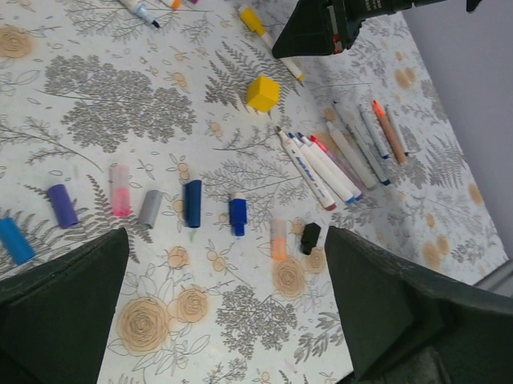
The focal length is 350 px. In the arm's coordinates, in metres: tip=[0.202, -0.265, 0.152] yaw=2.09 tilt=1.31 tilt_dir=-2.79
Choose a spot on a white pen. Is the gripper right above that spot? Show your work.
White pen: pixel (291, 149)
Spot straight below the gripper: (127, 278)
Offset right in the image ≈ 0.161 m
Offset up in the image ≈ 0.152 m
Image right, in the arm's axes = (cos(yaw), sin(yaw)) = (cos(2.09), sin(2.09)) = (-0.496, 0.868)
Image up, in the arm's axes = (-sin(yaw), cos(yaw)) = (-0.868, -0.496)
Move = offset right · image right + offset up · image up = 0.161 · (-0.496, 0.868) + 0.152 · (-0.868, -0.496) = (-0.212, 0.064) m
New position = tip + move = (0.202, -0.265) + (-0.212, 0.064) = (-0.010, -0.201) m
Length of the move = √((-0.212)² + 0.064²) = 0.221 m
Lined up (within 0.02 m)? 0.221 ≥ 0.02, so no
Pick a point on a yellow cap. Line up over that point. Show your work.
Yellow cap: pixel (250, 19)
Spot straight below the gripper: (127, 278)
Offset right in the image ≈ 0.109 m
Offset up in the image ≈ 0.317 m
Image right, in the arm's axes = (cos(yaw), sin(yaw)) = (cos(2.09), sin(2.09)) = (-0.496, 0.868)
Image up, in the arm's axes = (-sin(yaw), cos(yaw)) = (-0.868, -0.496)
Move = offset right · image right + offset up · image up = 0.109 · (-0.496, 0.868) + 0.317 · (-0.868, -0.496) = (-0.329, -0.063) m
New position = tip + move = (0.202, -0.265) + (-0.329, -0.063) = (-0.127, -0.328) m
Length of the move = √((-0.329)² + (-0.063)²) = 0.335 m
Lined up before the move (within 0.02 m)? 0.335 ≥ 0.02, so no
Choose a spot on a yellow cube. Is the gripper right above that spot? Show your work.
Yellow cube: pixel (264, 88)
Spot straight below the gripper: (127, 278)
Offset right in the image ≈ 0.113 m
Offset up in the image ≈ 0.203 m
Image right, in the arm's axes = (cos(yaw), sin(yaw)) = (cos(2.09), sin(2.09)) = (-0.496, 0.868)
Image up, in the arm's axes = (-sin(yaw), cos(yaw)) = (-0.868, -0.496)
Move = offset right · image right + offset up · image up = 0.113 · (-0.496, 0.868) + 0.203 · (-0.868, -0.496) = (-0.232, -0.003) m
New position = tip + move = (0.202, -0.265) + (-0.232, -0.003) = (-0.030, -0.268) m
Length of the move = √((-0.232)² + (-0.003)²) = 0.232 m
Lined up (within 0.02 m)? 0.232 ≥ 0.02, so no
